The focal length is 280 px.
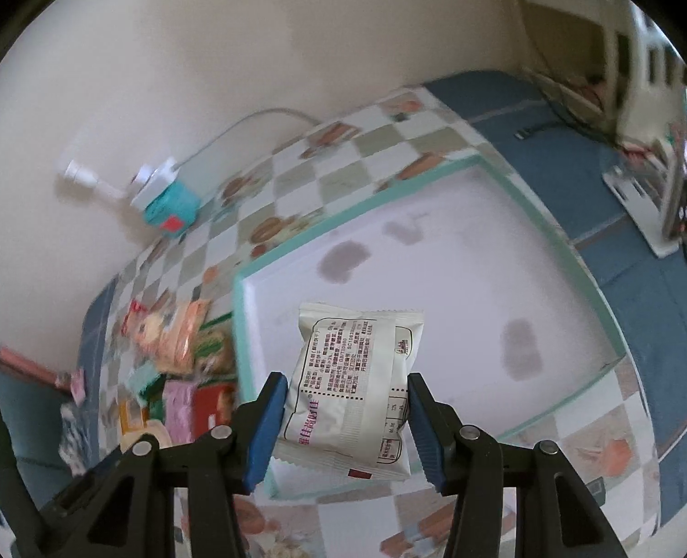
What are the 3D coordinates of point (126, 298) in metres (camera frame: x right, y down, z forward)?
(-0.482, 0.030, 0.485)

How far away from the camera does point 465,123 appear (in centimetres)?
31.3

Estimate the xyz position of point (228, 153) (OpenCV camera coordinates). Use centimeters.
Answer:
(-21.1, -23.7, 45.2)

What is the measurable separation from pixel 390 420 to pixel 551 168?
1.027 ft

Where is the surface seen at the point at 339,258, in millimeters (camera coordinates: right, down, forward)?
(-4, -21, 283)

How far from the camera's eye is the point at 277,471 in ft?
0.66

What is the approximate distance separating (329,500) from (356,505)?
0.02 metres

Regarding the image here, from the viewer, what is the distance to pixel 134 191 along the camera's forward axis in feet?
1.26

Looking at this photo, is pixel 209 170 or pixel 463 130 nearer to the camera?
pixel 463 130

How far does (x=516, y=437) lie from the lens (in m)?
0.15

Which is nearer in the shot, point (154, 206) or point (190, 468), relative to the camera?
point (190, 468)

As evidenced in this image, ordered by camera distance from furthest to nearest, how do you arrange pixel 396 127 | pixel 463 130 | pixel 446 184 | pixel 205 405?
pixel 396 127 > pixel 463 130 > pixel 446 184 > pixel 205 405

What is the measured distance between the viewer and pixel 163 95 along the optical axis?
31.9cm

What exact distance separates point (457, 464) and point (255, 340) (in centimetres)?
24.3

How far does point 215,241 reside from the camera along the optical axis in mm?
402

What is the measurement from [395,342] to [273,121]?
0.46 metres

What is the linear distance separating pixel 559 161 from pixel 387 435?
13.28 inches

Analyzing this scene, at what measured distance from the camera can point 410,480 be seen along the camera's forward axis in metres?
0.16

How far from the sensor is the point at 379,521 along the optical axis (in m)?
0.15

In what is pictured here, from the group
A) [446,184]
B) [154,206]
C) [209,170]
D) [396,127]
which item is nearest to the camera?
[446,184]

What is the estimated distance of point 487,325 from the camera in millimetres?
194

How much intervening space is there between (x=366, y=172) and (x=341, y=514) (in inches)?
14.27

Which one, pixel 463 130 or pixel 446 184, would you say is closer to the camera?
pixel 446 184
